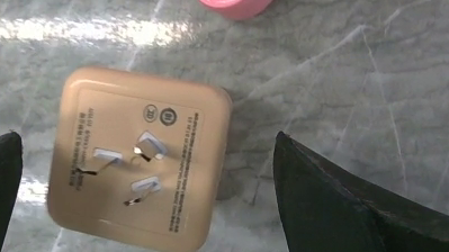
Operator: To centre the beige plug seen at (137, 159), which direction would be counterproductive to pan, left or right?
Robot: right
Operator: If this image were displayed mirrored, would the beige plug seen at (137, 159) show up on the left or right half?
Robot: right
